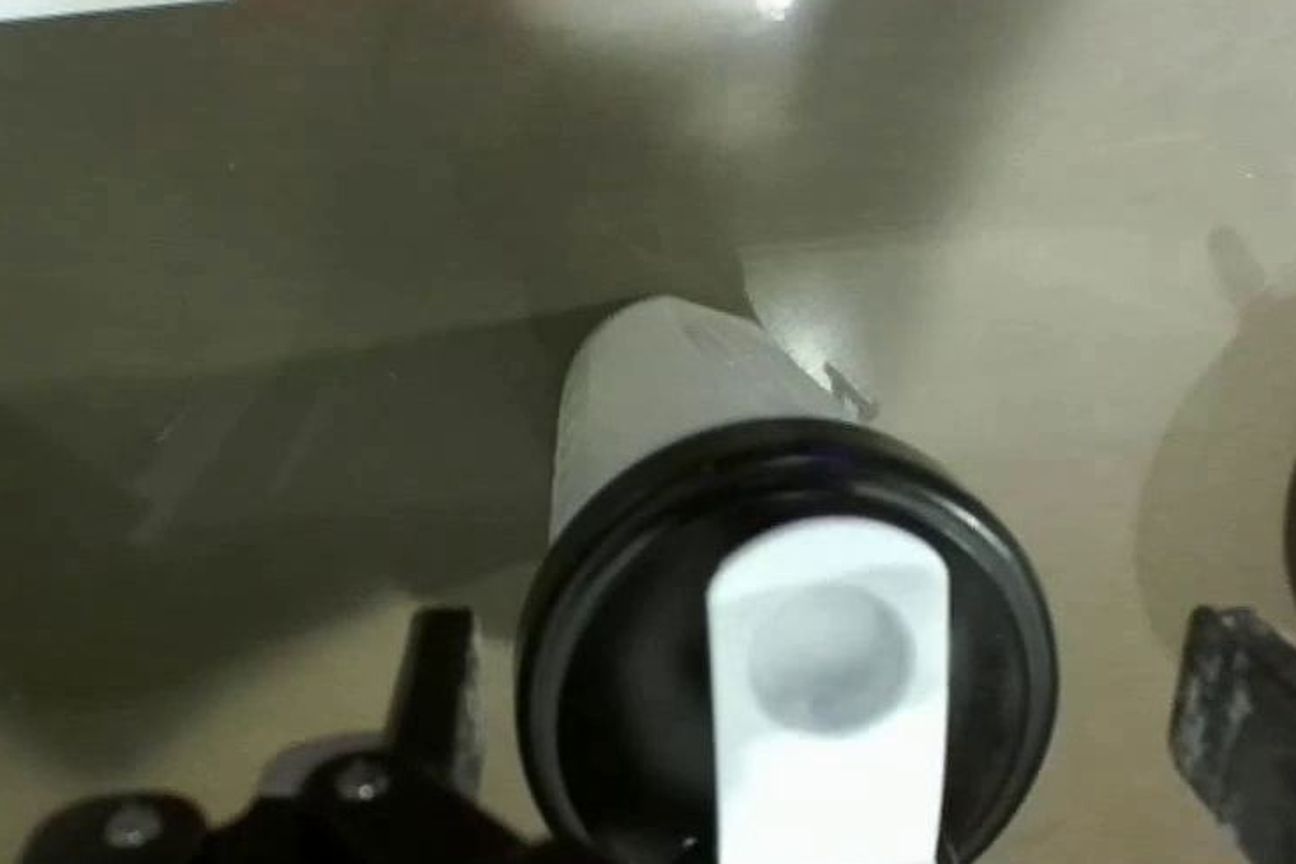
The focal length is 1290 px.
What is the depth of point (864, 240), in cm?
38.4
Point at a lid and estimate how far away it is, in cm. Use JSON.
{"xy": [614, 642], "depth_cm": 21.3}
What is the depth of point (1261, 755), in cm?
14.2
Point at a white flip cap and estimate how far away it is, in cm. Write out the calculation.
Location: (826, 598)
Opposite edges: (715, 737), (946, 726)
Apparent size = sqrt((946 - 715)^2 + (737 - 726)^2) = 231 px
Actual size: about 3.6 cm
Distance = focal length * actual size / apparent size = 1290 * 3.6 / 231 = 20.1 cm
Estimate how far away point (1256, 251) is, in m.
0.39
